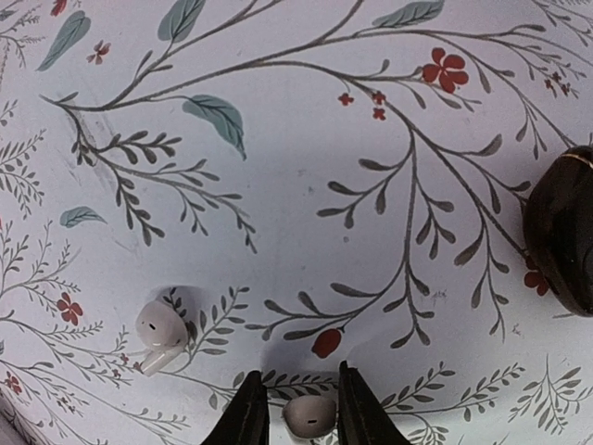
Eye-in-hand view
Input: Say the depth of the spot at pixel 448,286. (in mm) Return JSON.
Output: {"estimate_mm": 90}
Input: I'm wondering how far the spot at pixel 430,111 is from the spot at pixel 50,213. (in mm) Return JSON.
Output: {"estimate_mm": 143}
Input: How far away does the spot at pixel 44,246 sit from the point where this was shot, in mm? Return JSON.
Output: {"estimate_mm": 101}
Input: Estimate the distance that separates the spot at pixel 44,246 and the spot at pixel 167,229. (in mm) Return JSON.
Output: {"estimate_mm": 63}
Input: Quick one: depth of the spot at pixel 430,111, in mm? Return JSON.
Output: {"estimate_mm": 86}
Input: Give me the direct distance from the spot at pixel 448,286 to the spot at pixel 422,271. (in mm) Return JSON.
Output: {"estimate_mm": 11}
Input: If I'm looking through this camera, how far away is the spot at pixel 167,229, in mm? Return JSON.
Output: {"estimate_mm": 95}
